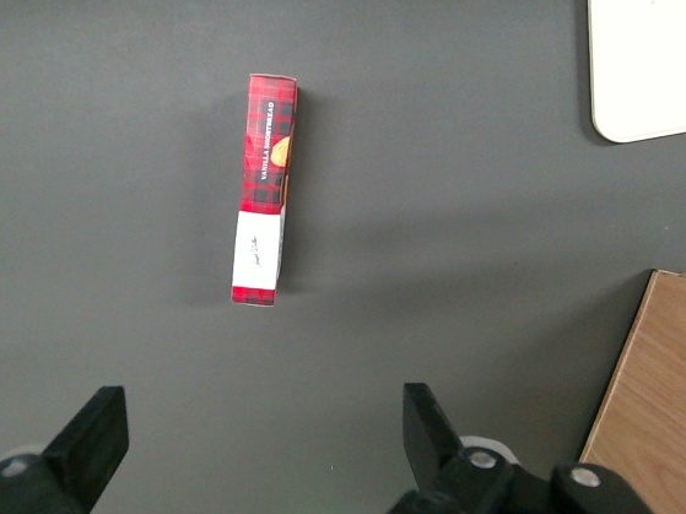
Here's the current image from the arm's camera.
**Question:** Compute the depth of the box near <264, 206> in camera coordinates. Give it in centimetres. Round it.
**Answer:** I'd say 44 cm.

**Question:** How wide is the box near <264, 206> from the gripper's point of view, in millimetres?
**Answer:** I'd estimate 40 mm.

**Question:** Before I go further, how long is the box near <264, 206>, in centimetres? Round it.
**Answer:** It measures roughly 21 cm.

